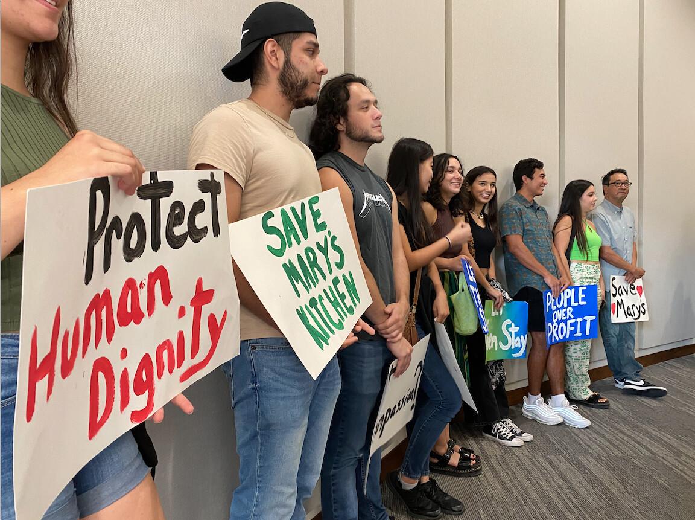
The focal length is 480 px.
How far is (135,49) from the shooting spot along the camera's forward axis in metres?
1.09

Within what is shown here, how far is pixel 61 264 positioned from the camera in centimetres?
47

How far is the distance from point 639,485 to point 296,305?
6.20ft

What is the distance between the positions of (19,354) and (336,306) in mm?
750

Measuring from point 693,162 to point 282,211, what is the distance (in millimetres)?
4897

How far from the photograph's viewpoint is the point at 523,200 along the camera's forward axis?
2.97m

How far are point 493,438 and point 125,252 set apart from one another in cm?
237

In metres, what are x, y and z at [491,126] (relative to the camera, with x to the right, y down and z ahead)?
(0.89, -0.82, 2.97)

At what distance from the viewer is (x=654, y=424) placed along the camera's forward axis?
108 inches

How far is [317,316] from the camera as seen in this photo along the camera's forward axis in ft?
3.40

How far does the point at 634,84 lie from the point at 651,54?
38 centimetres

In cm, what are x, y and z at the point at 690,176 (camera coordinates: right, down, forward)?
(317, -77, 445)

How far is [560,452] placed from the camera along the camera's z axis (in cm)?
236

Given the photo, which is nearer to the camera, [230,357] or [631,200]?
[230,357]

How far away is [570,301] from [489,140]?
3.60 feet

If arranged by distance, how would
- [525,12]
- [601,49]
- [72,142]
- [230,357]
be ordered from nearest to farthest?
[72,142], [230,357], [525,12], [601,49]

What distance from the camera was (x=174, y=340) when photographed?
680 mm

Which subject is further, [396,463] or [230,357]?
[396,463]

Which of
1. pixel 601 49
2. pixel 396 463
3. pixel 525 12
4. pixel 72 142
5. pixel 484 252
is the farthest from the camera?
pixel 601 49

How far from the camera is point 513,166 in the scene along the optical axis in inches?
123

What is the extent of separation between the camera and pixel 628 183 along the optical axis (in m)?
3.56

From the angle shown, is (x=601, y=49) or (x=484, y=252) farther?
(x=601, y=49)

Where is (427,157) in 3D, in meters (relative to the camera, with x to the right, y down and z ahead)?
(0.33, -0.42, 1.98)
